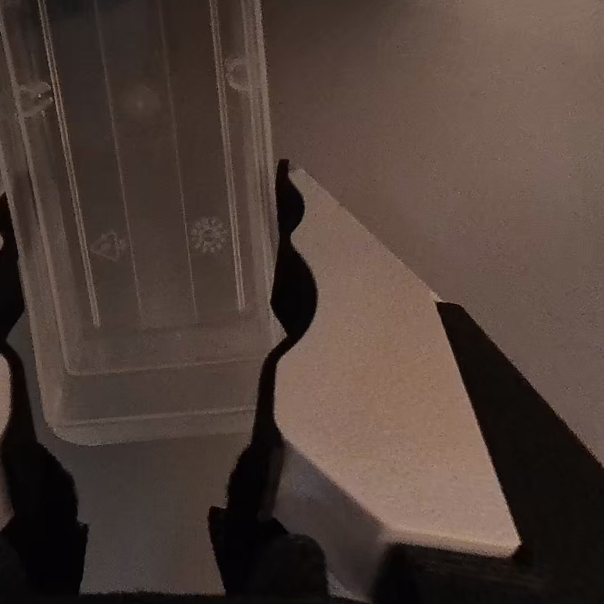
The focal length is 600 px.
The spot at (108, 567) is how far from the spot at (493, 239)?
[A] 1 inch [B] 2 inches [C] 8 inches [D] 4 inches
Answer: [C]
Which is farther away in this picture, the spot at (108, 567) or the table at (523, 128)?
[A] the spot at (108, 567) [B] the table at (523, 128)
Answer: [A]
Is the spot at (152, 282) further away from the camera than the spot at (228, 505)?
[A] No [B] Yes
Answer: [A]
Estimate the camera's range to the spot at (471, 131).
[A] 9 inches [B] 17 inches
Answer: [A]
Need the closer of the spot at (113, 114) and the spot at (493, 239) to the camera.
[A] the spot at (113, 114) [B] the spot at (493, 239)
Answer: [A]
What depth does the camera see the spot at (557, 229) at?
[A] 18 inches [B] 37 inches [C] 9 inches [D] 75 inches
Answer: [C]
